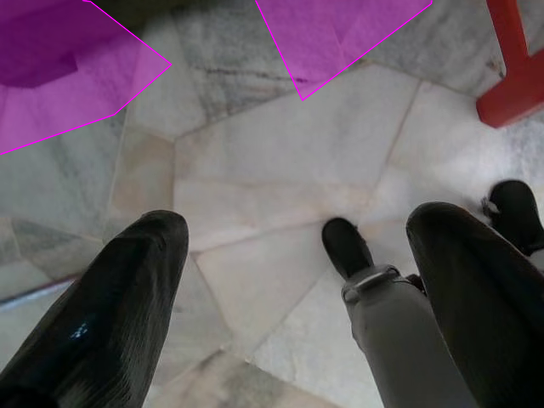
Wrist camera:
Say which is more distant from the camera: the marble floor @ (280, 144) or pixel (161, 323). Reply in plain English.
From the camera's viewpoint, the farther of the marble floor @ (280, 144) and pixel (161, 323) is the marble floor @ (280, 144).

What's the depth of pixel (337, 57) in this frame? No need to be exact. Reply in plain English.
Looking through the camera, pixel (337, 57) is about 636 millimeters away.

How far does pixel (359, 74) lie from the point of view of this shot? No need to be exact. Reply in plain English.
From the viewpoint of this photo, pixel (359, 74) is 632 millimeters away.

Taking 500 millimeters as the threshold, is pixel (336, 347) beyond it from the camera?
yep

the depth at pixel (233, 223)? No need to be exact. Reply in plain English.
The scene depth at pixel (233, 223) is 675 millimeters.

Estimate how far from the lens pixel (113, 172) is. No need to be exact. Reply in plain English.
The scene depth at pixel (113, 172) is 707 millimeters.

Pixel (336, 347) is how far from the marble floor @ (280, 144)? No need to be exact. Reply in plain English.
The straight-line distance between the marble floor @ (280, 144) and pixel (336, 347) is 398 millimeters.

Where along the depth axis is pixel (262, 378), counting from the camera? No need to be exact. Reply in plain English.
Pixel (262, 378) has a depth from the camera of 680 millimeters.

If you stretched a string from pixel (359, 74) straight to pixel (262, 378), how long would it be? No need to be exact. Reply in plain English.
Pixel (262, 378) lies at a distance from pixel (359, 74) of about 610 millimeters.

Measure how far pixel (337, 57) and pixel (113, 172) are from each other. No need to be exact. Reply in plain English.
Straight-line distance, pixel (337, 57) to pixel (113, 172): 495 millimeters.

